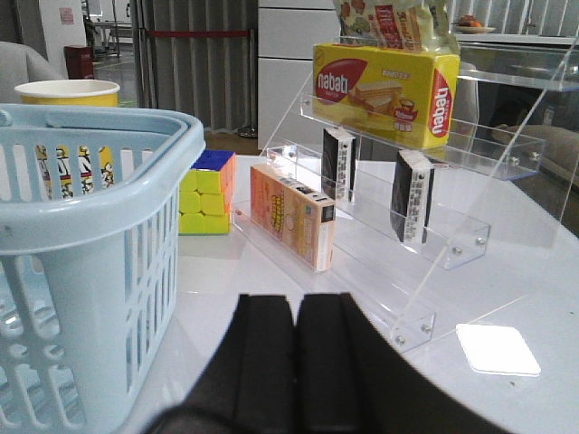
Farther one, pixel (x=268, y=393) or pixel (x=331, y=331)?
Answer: pixel (x=331, y=331)
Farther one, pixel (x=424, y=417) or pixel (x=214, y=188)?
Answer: pixel (x=214, y=188)
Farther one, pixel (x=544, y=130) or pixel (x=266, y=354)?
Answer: pixel (x=544, y=130)
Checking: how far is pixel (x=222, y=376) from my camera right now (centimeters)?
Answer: 8.2
